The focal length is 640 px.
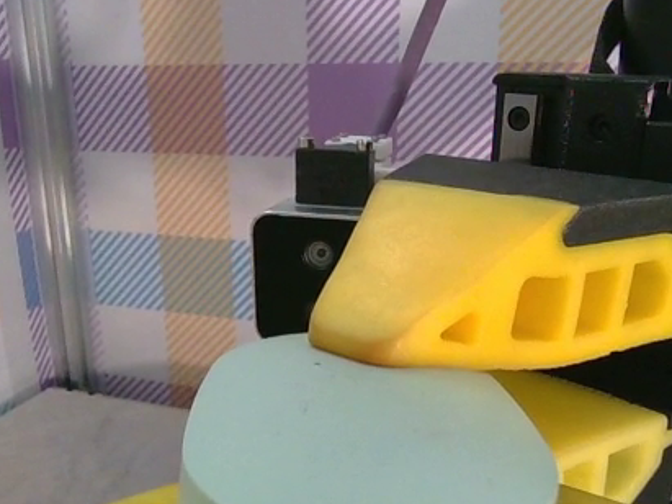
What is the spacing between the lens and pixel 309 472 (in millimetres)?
65

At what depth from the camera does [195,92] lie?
65.4cm

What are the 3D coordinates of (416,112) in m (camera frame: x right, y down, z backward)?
(0.074, -0.127, -0.590)

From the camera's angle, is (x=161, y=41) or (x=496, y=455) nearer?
(x=496, y=455)

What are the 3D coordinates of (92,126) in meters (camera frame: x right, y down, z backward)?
(-0.260, -0.134, -0.699)

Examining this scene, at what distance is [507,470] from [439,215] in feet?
0.138

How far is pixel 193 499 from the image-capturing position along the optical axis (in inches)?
2.50

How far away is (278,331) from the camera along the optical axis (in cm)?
19.5

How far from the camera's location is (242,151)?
0.653 m

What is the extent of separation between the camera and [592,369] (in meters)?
0.131

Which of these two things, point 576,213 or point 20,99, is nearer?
point 576,213

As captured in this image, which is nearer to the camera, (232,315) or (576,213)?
(576,213)

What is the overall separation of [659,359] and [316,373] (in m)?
0.086

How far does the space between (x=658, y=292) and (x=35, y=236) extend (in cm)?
72.2

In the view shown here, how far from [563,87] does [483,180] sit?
0.050 meters

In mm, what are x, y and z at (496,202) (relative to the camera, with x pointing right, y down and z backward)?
(24, -7, -95)

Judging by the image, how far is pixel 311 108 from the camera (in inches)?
24.43

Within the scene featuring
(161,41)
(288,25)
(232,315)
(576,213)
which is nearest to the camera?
(576,213)

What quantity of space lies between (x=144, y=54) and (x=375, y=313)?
64.2 cm

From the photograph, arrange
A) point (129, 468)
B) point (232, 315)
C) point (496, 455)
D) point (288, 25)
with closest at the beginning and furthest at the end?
point (496, 455) → point (129, 468) → point (288, 25) → point (232, 315)

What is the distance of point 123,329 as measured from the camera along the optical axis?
74.9cm

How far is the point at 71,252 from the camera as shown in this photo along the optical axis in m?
0.728

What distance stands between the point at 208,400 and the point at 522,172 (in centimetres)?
7.0
